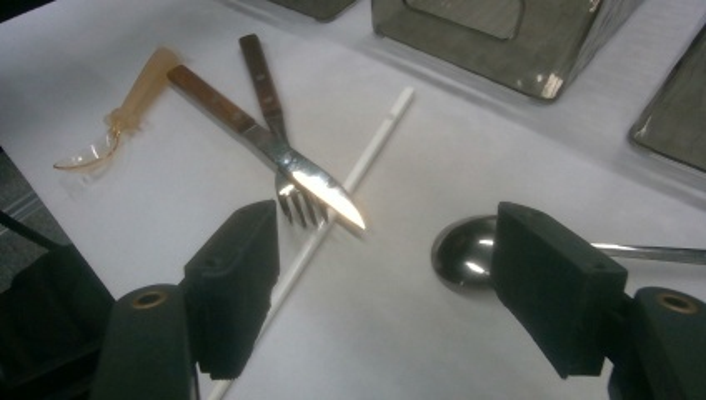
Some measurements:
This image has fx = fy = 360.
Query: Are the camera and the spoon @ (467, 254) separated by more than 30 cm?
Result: Nope.
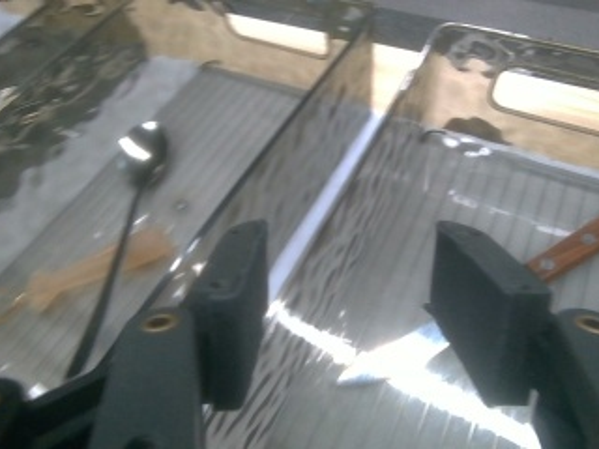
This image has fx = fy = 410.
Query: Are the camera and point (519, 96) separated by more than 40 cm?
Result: Nope.
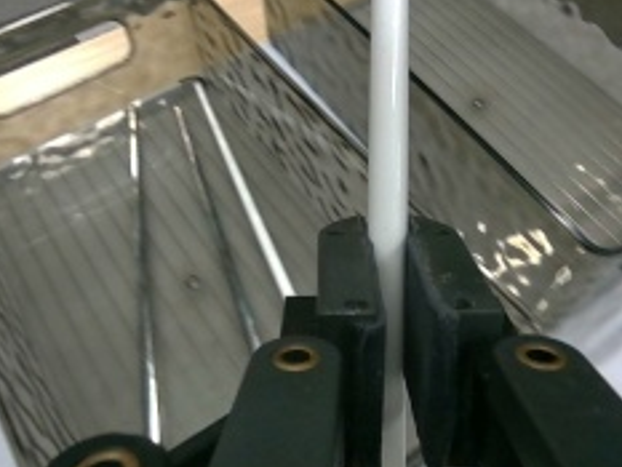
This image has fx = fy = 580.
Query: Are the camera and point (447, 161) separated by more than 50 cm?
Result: Nope.
